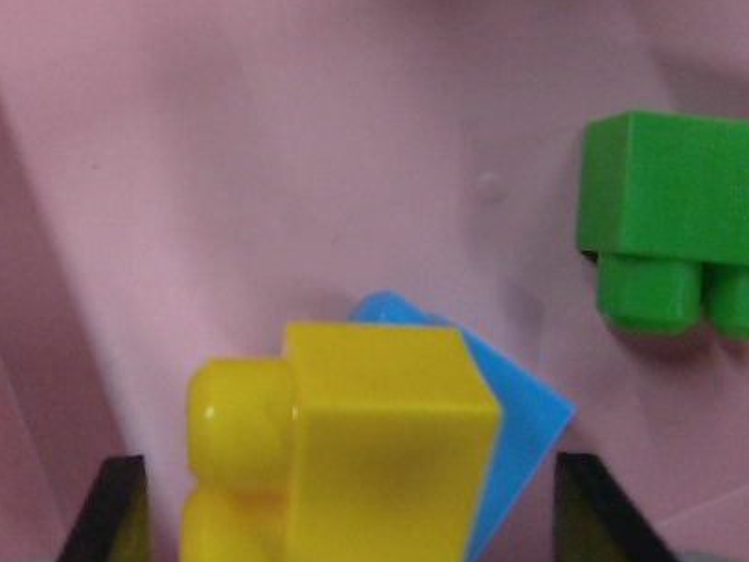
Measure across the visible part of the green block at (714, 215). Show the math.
Physical size ≈ 5.3 cm
Endpoints: (707, 310), (723, 120)
Size in the image = √((723 - 707)² + (310 - 120)²) = 191 px
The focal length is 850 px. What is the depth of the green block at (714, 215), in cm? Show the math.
Distance from the camera = focal length × physical size / size in the image = 850 × 5.3 / 191 = 23.6 cm
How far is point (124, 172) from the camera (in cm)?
25.2
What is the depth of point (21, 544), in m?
0.22
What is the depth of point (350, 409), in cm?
13.9
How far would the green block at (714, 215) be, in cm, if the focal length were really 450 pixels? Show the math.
Distance from the camera = focal length × physical size / size in the image = 450 × 5.3 / 191 = 12.5 cm
